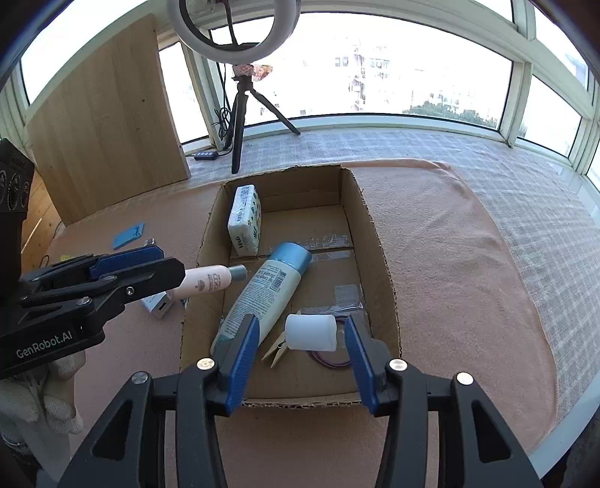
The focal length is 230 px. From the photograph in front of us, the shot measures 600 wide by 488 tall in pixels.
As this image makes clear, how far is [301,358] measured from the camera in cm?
20.6

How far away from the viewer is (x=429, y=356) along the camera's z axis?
0.19 m

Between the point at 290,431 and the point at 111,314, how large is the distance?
6.97 inches

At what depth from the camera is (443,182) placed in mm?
341

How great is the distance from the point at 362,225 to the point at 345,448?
0.22 m

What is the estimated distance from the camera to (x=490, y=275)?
23.0 cm

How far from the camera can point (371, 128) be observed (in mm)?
493

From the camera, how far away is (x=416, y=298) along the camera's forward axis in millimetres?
231

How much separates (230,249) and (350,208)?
6.34 inches

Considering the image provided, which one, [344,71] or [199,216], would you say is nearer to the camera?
[199,216]

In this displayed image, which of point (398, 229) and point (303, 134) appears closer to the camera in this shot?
point (398, 229)

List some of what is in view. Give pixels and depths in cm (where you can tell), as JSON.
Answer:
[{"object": "blue-capped bottle", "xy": [262, 293], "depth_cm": 21.8}, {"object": "pink-covered tabletop", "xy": [450, 244], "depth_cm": 26.6}, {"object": "white cap", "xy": [311, 332]}]

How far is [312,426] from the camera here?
0.17 meters

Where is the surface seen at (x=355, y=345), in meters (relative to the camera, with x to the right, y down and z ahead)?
(0.022, 0.034, 0.088)

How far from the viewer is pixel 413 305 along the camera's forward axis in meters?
0.23

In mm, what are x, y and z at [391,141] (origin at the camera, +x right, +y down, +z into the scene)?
(205, -269, 445)

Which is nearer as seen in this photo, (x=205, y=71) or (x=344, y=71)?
(x=205, y=71)
